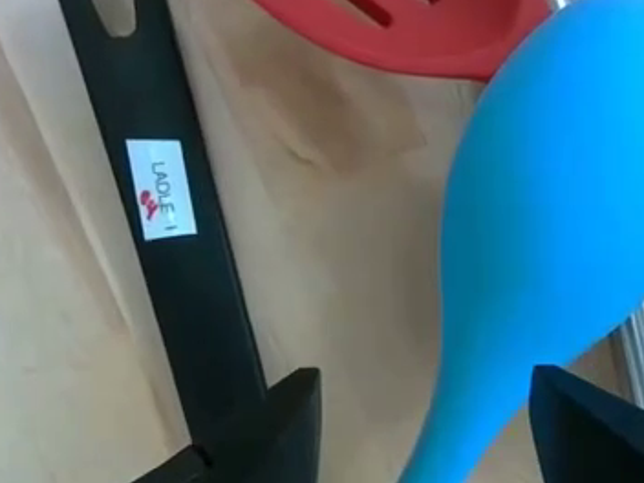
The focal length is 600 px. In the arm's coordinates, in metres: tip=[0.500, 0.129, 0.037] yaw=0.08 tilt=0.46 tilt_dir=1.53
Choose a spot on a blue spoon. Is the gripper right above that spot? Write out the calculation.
Blue spoon: at (582, 169)
Spot straight below the gripper: (428, 394)
Error right in the picture ≈ 0.029 m
Error up in the picture ≈ 0.045 m
Picture right, in the arm's axes = (cos(yaw), sin(yaw)) = (cos(0.08), sin(0.08)) = (0.997, 0.080)
Picture up, in the arm's axes = (-sin(yaw), cos(yaw)) = (-0.080, 0.997)
Move = error right × picture right + error up × picture up = 0.029 × (0.997, 0.080) + 0.045 × (-0.080, 0.997) = (0.025, 0.047) m
Target = tip + move = (0.500, 0.129) + (0.025, 0.047) = (0.525, 0.176) m
Distance to move = √(0.025² + 0.047²) = 0.053 m
Lined up (within 0.02 m)? 0.053 ≥ 0.02, so no
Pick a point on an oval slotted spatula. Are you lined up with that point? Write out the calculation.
Oval slotted spatula: at (445, 33)
Spot straight below the gripper: (428, 394)
Error right in the picture ≈ 0.004 m
Error up in the picture ≈ 0.081 m
Picture right, in the arm's axes = (cos(yaw), sin(yaw)) = (cos(0.08), sin(0.08)) = (0.997, 0.080)
Picture up, in the arm's axes = (-sin(yaw), cos(yaw)) = (-0.080, 0.997)
Move = error right × picture right + error up × picture up = 0.004 × (0.997, 0.080) + 0.081 × (-0.080, 0.997) = (-0.002, 0.081) m
Target = tip + move = (0.500, 0.129) + (-0.002, 0.081) = (0.498, 0.210) m
Distance to move = √((-0.002)² + 0.081²) = 0.081 m
Lined up (within 0.02 m)? 0.081 ≥ 0.02, so no
